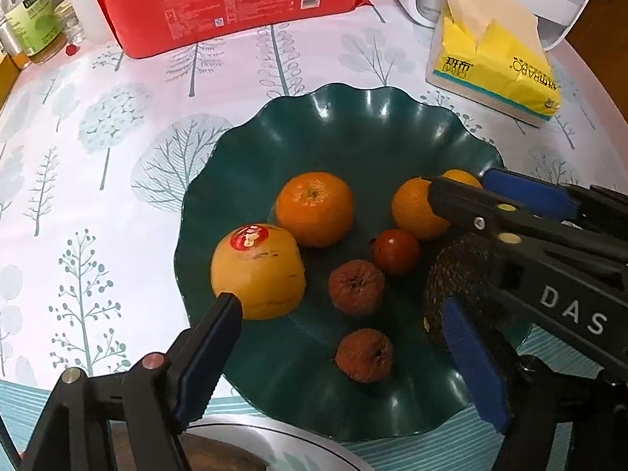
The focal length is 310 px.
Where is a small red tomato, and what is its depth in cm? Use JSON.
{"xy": [395, 249], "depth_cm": 17.8}
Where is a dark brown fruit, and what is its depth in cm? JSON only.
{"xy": [364, 355], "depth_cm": 15.3}
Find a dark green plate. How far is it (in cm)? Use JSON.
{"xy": [375, 138], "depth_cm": 23.3}
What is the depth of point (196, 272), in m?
0.168
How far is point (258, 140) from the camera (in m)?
0.211
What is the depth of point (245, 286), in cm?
14.1
